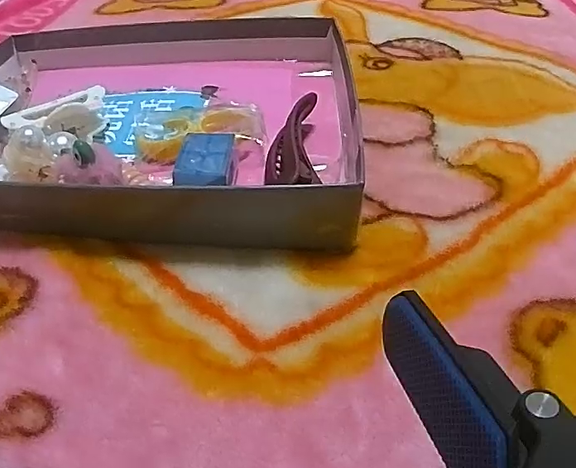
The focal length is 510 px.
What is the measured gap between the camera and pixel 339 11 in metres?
0.49

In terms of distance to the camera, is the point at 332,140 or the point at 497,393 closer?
the point at 497,393

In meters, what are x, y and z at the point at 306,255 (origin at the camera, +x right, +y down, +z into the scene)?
(0.009, 0.010, 0.249)

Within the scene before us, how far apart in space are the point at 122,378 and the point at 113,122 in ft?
0.67

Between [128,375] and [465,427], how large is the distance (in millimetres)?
147

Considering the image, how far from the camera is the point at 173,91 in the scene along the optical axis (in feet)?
1.20

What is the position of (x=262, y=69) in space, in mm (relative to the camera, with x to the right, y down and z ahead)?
(-18, -132, 396)

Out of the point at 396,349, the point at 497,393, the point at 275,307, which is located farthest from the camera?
the point at 275,307

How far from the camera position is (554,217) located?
0.27 metres

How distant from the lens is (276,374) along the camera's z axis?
198 mm

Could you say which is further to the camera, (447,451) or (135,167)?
(135,167)

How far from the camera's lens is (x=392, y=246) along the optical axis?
256 millimetres

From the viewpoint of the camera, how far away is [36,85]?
391 mm

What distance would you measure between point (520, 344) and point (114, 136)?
0.906ft

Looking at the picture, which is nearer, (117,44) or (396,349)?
(396,349)

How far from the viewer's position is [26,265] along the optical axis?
0.23 meters

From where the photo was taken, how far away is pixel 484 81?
0.38 meters

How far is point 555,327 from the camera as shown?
212 mm

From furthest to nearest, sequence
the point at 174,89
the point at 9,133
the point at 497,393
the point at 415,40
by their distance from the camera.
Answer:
the point at 415,40 > the point at 174,89 > the point at 9,133 > the point at 497,393

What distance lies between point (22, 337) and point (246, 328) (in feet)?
0.32

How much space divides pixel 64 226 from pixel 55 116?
85 mm

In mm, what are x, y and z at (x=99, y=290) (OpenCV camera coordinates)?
(-87, 28, 227)

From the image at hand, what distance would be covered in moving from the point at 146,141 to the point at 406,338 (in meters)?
0.24
